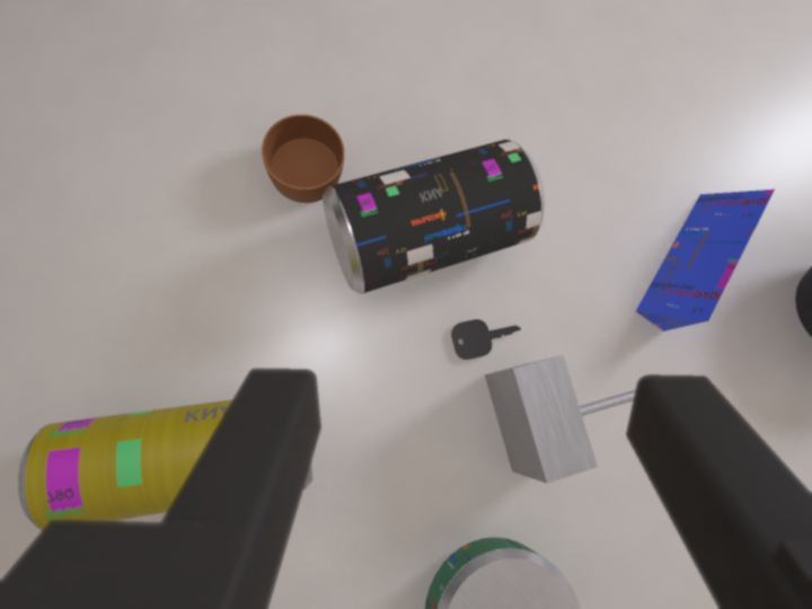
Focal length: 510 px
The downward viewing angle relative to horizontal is 75 deg.
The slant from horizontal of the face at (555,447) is 0 deg.
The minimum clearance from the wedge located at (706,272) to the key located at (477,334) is 3.4 in.
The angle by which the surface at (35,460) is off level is 20 deg.
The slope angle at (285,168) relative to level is 0 deg.
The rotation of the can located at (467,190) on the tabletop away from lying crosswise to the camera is 20 deg.
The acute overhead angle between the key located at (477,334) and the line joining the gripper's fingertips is 14 deg.
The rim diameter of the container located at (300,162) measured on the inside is 1.9 in.
